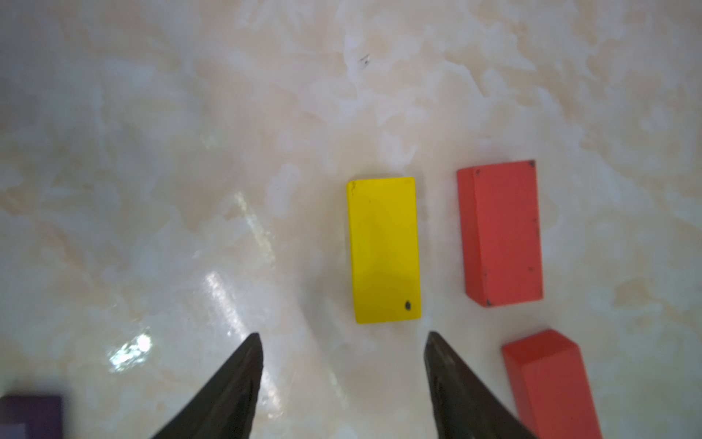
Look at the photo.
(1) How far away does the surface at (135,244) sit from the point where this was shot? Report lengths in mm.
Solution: That's 114mm.
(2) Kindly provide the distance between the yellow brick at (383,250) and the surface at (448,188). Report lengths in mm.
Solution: It's about 45mm.
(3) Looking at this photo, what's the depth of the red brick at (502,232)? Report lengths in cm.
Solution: It's roughly 10.8cm from the lens.
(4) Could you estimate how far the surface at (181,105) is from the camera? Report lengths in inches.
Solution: About 4.4in from the camera.
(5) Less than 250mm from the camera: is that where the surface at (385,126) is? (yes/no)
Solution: yes
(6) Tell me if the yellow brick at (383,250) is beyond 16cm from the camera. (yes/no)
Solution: no
